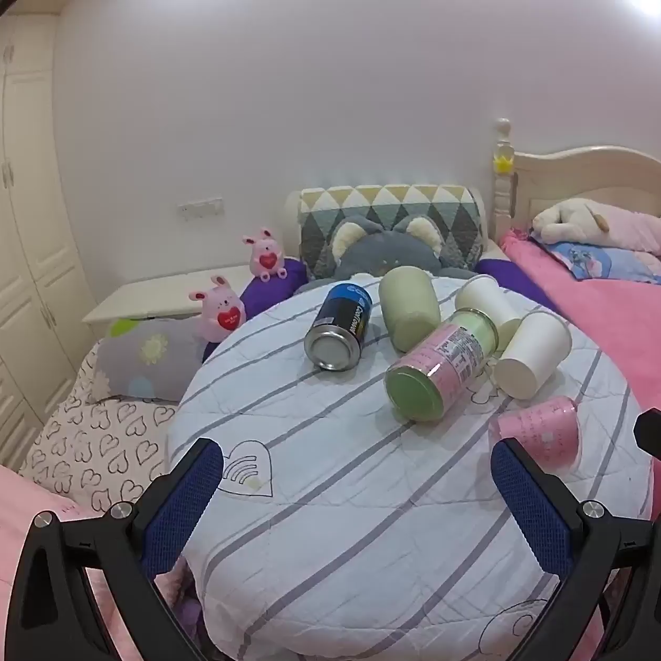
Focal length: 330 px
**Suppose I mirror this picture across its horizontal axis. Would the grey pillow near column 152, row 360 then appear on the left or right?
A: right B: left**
B

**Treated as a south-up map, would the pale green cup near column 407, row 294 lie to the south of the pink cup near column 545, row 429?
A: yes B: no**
A

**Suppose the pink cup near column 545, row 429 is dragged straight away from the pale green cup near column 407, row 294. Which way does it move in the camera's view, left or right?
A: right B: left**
A

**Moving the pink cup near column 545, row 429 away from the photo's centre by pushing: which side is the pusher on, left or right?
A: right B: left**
B

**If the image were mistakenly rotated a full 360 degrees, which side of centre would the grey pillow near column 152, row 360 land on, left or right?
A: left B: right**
A

